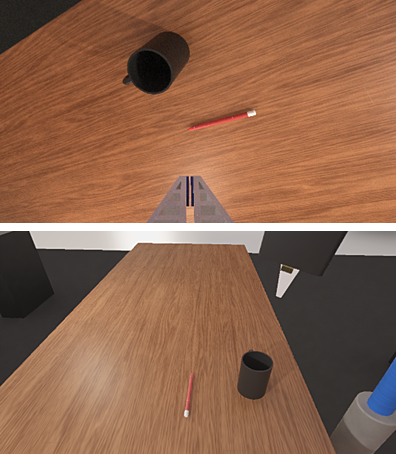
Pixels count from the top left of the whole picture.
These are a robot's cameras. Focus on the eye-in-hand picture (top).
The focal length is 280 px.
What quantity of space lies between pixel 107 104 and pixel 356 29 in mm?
446

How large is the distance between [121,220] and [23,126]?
0.341 meters

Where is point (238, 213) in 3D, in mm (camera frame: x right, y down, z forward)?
(89, 221, 621)

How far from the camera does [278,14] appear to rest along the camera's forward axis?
396mm

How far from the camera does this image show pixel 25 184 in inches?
30.15

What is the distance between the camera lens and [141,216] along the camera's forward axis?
0.712 metres

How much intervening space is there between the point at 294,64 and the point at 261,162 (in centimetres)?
20.4

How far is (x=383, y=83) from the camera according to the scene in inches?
16.27

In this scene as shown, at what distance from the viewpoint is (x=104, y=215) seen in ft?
2.455

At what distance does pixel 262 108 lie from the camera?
47.8 centimetres

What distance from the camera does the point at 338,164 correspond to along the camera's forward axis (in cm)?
50.0

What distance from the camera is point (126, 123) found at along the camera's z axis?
0.566 meters

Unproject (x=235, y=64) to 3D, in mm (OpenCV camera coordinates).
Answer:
(60, -77, 449)
